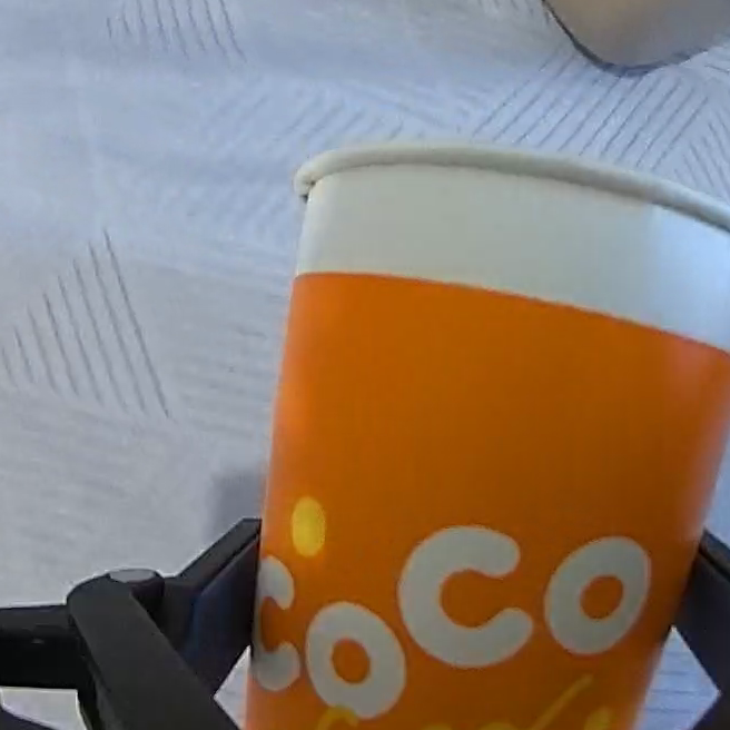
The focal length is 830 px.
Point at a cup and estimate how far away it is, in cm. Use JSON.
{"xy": [520, 343], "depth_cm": 9.1}
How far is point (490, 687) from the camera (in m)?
0.092
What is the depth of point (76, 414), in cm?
18.6
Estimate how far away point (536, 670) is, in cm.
9.2
